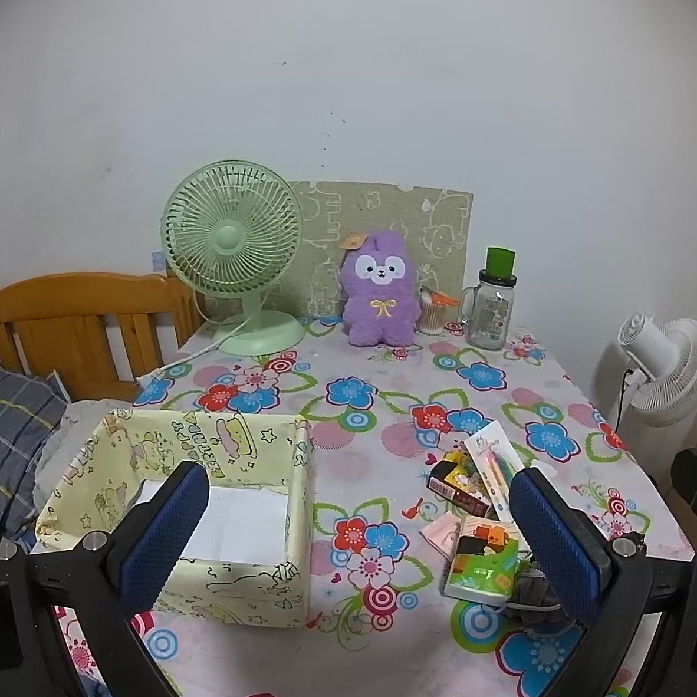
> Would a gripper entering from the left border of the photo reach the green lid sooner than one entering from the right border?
no
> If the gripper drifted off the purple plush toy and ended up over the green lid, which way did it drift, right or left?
right
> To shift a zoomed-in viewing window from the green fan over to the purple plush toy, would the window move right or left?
right
